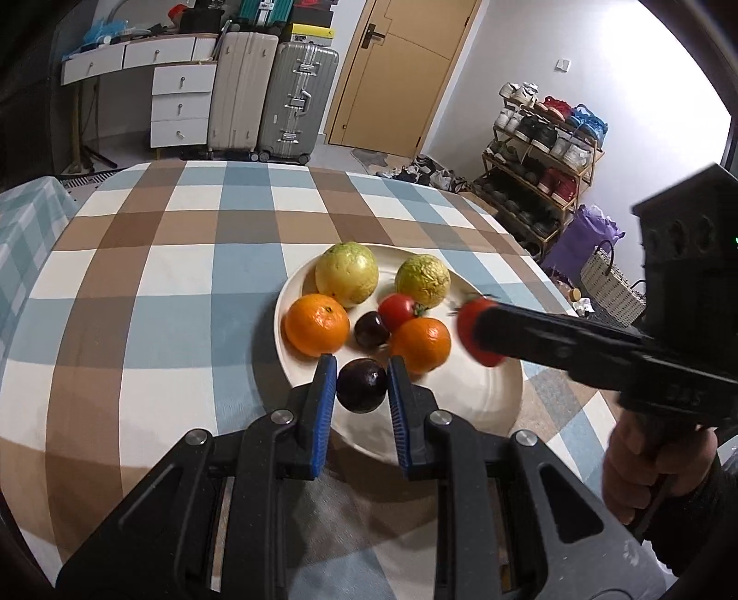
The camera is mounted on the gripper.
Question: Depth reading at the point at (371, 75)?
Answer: 178 cm.

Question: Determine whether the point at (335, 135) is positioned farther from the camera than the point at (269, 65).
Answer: Yep.

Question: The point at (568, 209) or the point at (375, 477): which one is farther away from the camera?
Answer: The point at (568, 209).

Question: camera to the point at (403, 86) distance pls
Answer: 195 cm.

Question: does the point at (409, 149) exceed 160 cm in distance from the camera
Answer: Yep.

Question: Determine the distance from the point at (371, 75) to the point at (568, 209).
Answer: 174 cm.

